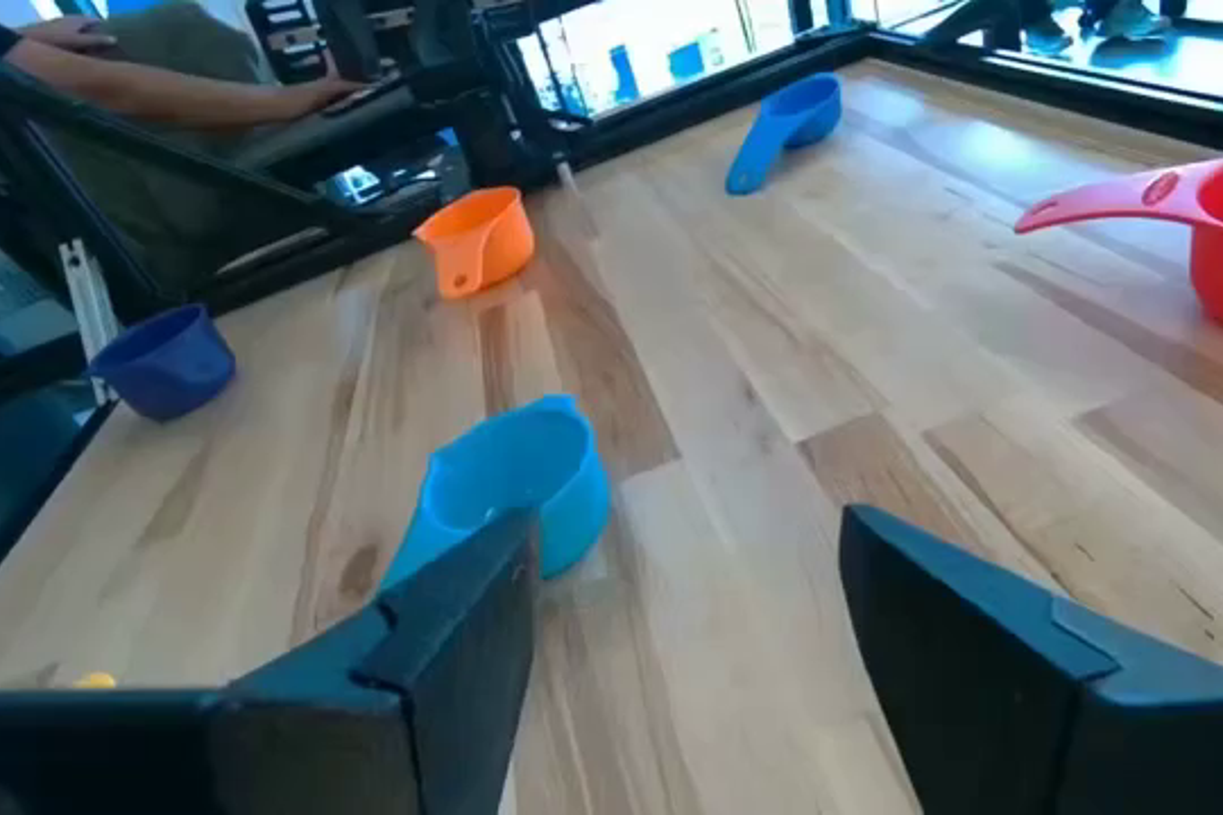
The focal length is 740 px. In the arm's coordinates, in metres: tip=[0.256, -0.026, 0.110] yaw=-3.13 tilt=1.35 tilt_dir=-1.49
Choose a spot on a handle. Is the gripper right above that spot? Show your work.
Handle: at (1156, 193)
Where the gripper would land: below the image
Error right in the image ≈ 0.182 m
Error up in the image ≈ 0.202 m
Image right, in the arm's axes = (cos(yaw), sin(yaw)) = (cos(-3.13), sin(-3.13)) = (-1.000, -0.012)
Image up, in the arm's axes = (-sin(yaw), cos(yaw)) = (0.012, -1.000)
Move = error right * image right + error up * image up = 0.182 * (-1.000, -0.012) + 0.202 * (0.012, -1.000) = (-0.180, -0.204) m
Target = tip + move = (0.256, -0.026) + (-0.180, -0.204) = (0.076, -0.230) m
Length of the move = sqrt((-0.180)^2 + (-0.204)^2) = 0.272 m
Lined up (within 0.02 m)? 0.272 >= 0.02, so no
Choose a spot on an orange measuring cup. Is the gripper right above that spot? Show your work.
Orange measuring cup: at (476, 236)
Where the gripper would land: below the image
Error right in the image ≈ -0.138 m
Error up in the image ≈ 0.398 m
Image right, in the arm's axes = (cos(yaw), sin(yaw)) = (cos(-3.13), sin(-3.13)) = (-1.000, -0.012)
Image up, in the arm's axes = (-sin(yaw), cos(yaw)) = (0.012, -1.000)
Move = error right * image right + error up * image up = -0.138 * (-1.000, -0.012) + 0.398 * (0.012, -1.000) = (0.143, -0.396) m
Target = tip + move = (0.256, -0.026) + (0.143, -0.396) = (0.399, -0.422) m
Length of the move = sqrt(0.143^2 + (-0.396)^2) = 0.421 m
Lined up (within 0.02 m)? 0.421 >= 0.02, so no
